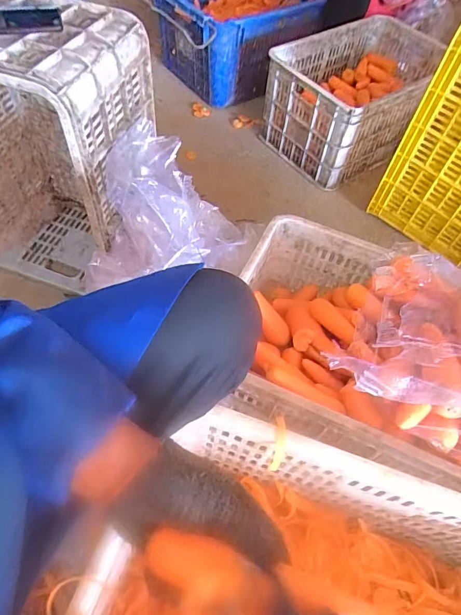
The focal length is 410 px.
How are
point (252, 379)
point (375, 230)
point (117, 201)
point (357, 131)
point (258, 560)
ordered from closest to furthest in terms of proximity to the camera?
point (258, 560)
point (252, 379)
point (117, 201)
point (357, 131)
point (375, 230)

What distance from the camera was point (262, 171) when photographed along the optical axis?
1.314m

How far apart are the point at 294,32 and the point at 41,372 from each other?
1.293m

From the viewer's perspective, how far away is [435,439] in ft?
1.779

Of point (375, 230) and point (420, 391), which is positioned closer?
point (420, 391)

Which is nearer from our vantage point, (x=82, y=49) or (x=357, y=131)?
(x=82, y=49)

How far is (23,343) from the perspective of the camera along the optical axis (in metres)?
0.317

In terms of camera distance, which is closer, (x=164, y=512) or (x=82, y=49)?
(x=164, y=512)

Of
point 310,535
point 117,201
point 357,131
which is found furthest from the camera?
point 357,131

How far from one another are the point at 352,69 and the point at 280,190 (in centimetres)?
47.3

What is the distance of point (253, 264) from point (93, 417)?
0.453 m

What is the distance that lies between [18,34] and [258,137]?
0.846 m

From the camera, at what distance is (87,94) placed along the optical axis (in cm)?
62.1

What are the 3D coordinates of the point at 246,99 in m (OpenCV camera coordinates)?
(0.057, -0.726, 1.433)

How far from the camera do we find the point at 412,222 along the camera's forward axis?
3.694 ft

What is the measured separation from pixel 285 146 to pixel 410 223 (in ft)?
1.476

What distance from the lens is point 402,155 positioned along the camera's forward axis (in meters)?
1.022

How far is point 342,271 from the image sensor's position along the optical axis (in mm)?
832

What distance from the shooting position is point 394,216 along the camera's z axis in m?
1.155

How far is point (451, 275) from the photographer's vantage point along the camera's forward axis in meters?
0.613

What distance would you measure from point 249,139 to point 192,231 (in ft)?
2.654

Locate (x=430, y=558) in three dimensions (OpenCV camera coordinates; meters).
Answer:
(0.340, 0.426, 0.699)

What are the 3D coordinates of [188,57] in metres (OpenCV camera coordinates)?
(-0.140, -0.824, 1.355)
